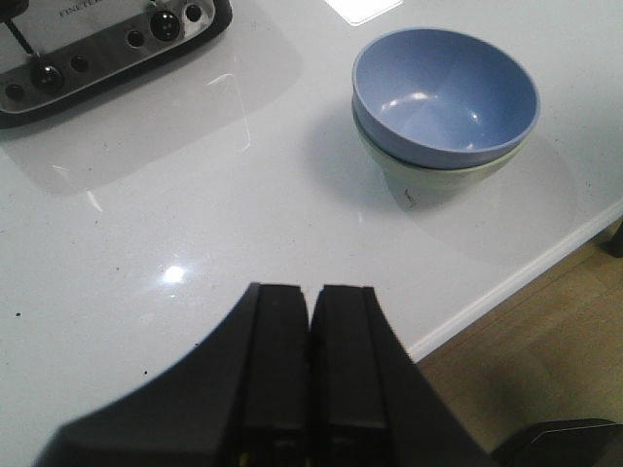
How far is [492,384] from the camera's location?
98.4 centimetres

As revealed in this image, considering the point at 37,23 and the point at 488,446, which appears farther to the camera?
the point at 488,446

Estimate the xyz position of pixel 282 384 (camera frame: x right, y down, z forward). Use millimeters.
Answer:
(-5, 29, 79)

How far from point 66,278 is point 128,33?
0.226m

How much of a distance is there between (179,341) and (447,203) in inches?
8.84

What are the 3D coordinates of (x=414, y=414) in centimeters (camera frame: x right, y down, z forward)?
(1.5, 3.1, 7.3)

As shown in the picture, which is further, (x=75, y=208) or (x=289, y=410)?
(x=75, y=208)

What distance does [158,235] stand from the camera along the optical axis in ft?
1.265

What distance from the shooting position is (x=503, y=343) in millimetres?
1025

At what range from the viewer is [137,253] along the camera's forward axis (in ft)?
1.243

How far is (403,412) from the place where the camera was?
0.240 feet

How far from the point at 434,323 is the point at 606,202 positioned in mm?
165

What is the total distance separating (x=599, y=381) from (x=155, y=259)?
96.8 cm

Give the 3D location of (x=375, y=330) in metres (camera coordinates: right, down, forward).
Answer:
(0.013, 0.024, 0.096)

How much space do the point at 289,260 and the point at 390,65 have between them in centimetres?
17.6

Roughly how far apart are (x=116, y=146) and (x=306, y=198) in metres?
0.189

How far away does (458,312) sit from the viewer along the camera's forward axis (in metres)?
0.328

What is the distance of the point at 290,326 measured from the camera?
3.81 inches

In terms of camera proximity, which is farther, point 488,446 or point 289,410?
point 488,446

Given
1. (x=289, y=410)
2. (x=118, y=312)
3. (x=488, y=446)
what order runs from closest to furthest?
(x=289, y=410) < (x=118, y=312) < (x=488, y=446)

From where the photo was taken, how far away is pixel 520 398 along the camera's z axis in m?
0.965

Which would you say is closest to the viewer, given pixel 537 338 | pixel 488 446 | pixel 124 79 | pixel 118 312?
pixel 118 312

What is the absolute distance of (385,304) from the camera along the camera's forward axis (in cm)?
33.6
